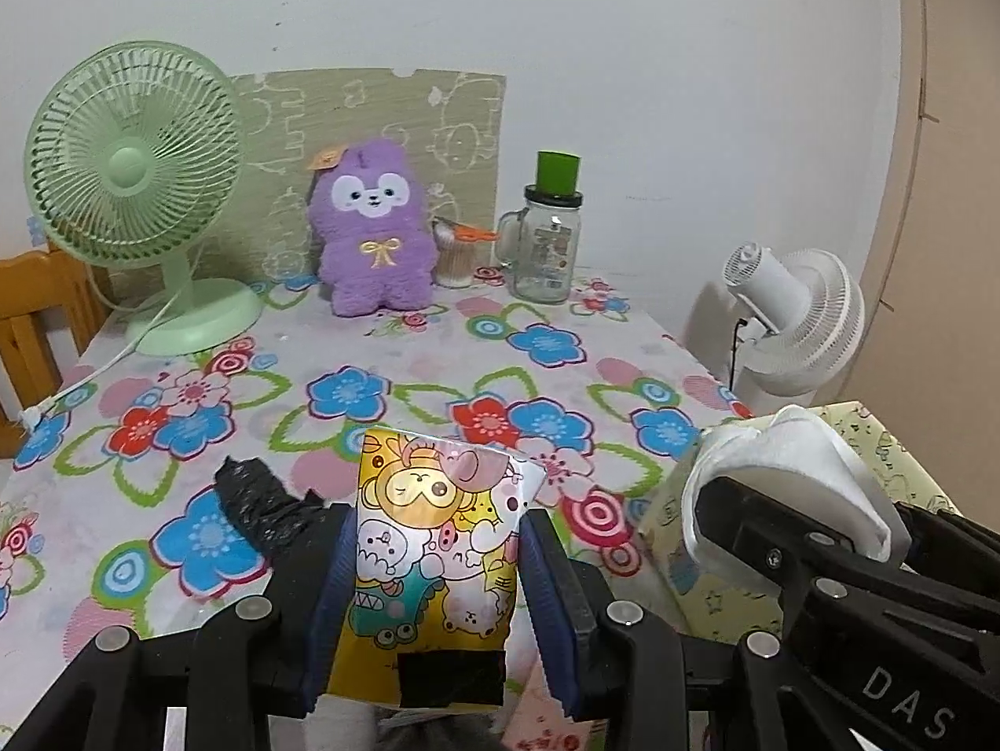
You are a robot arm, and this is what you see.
Does the purple plush span more than 4in in width?
(A) No (B) Yes
(B) Yes
In the image, should the purple plush move up or down to reach the yellow cartoon-printed soft pack?
(A) up (B) down
(B) down
Imagine someone sliding the white fan over to the yellow cartoon-printed soft pack. Right or left, in the image?
(A) left (B) right
(A) left
To bring the purple plush to the white fan, is the motion to the right or to the left in the image?
(A) right (B) left
(A) right
So to get the purple plush to the yellow cartoon-printed soft pack, are we moving it closer to the camera or farther from the camera?
(A) closer (B) farther
(A) closer
